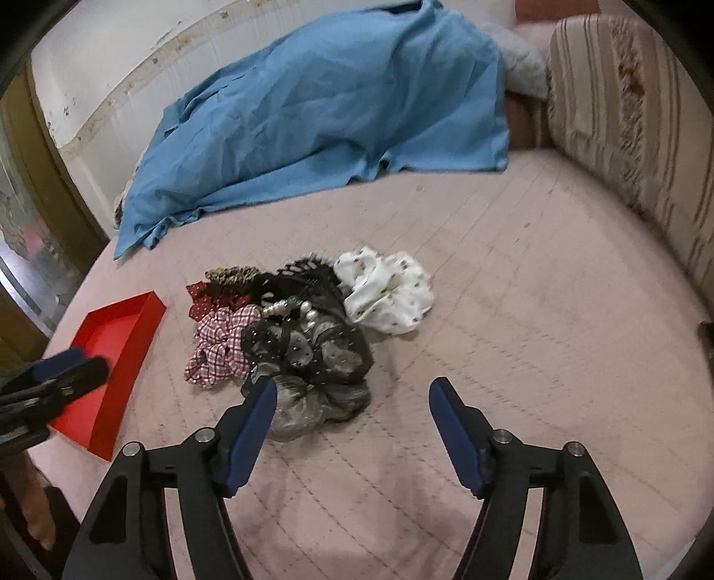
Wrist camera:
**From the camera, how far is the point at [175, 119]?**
Approximately 576 millimetres

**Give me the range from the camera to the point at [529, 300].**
Approximately 202 millimetres

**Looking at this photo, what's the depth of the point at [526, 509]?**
Approximately 103 millimetres

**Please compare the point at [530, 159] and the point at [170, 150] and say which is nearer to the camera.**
The point at [530, 159]

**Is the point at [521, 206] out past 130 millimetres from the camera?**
Yes

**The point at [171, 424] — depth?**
Approximately 202 millimetres

